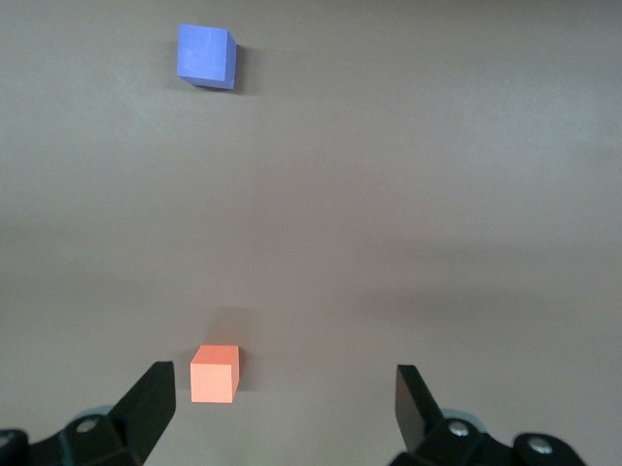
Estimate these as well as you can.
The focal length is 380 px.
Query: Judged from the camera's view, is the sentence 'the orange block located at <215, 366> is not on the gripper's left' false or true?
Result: false
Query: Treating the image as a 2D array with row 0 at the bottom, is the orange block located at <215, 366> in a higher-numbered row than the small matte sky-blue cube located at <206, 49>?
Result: no
